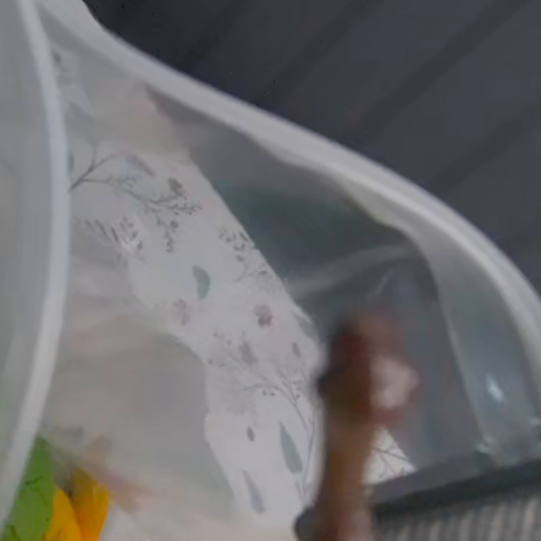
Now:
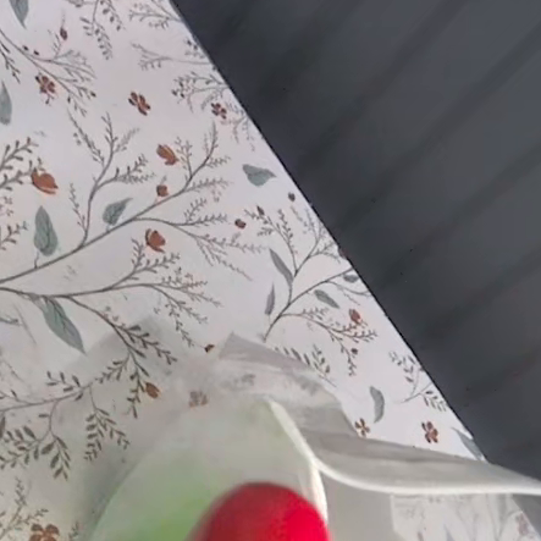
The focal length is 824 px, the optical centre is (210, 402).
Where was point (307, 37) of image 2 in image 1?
out of view
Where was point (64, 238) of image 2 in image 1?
out of view
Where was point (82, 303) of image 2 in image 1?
out of view
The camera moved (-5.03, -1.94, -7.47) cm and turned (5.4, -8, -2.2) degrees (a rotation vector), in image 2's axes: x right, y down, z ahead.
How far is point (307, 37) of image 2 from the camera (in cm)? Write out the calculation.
Match in image 1: out of view, so can't triangulate
Estimated depth ≈ 64.9 cm
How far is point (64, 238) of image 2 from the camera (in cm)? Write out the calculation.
Match in image 1: out of view, so can't triangulate
Estimated depth ≈ 46.2 cm
